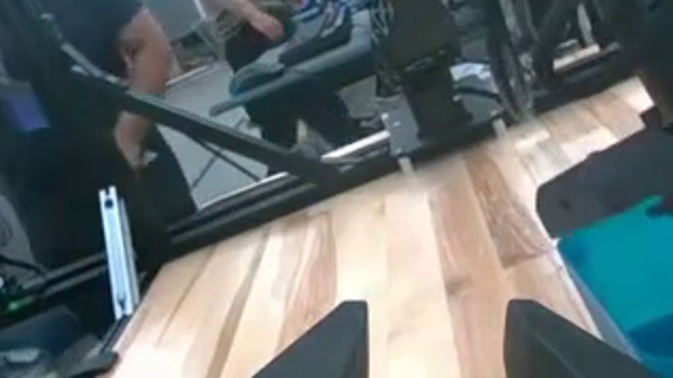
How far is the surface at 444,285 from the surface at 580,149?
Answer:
20.6 cm
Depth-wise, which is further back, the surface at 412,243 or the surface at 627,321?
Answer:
the surface at 412,243
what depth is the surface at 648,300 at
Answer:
35.8 cm
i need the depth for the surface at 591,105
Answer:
69.0 cm
